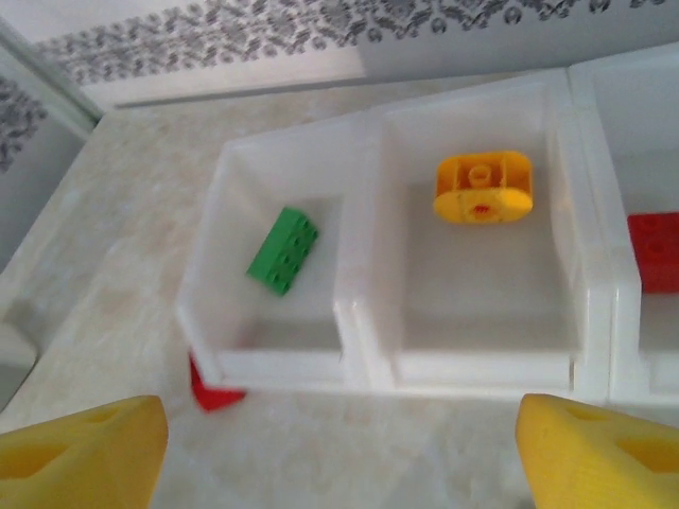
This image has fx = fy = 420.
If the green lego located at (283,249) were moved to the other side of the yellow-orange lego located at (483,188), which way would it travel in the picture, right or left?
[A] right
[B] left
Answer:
A
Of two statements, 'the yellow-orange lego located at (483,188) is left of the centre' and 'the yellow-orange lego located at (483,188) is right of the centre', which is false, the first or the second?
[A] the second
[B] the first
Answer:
B
